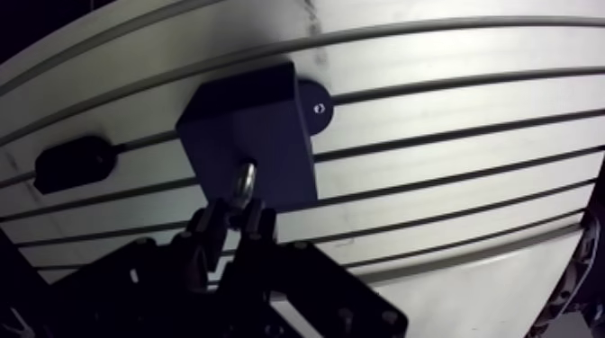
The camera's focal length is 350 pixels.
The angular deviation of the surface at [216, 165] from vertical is 89°.
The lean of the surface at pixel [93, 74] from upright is 90°.
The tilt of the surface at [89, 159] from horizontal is 12°.
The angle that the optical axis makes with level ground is 55°.
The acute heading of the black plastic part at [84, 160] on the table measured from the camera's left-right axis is 7°.
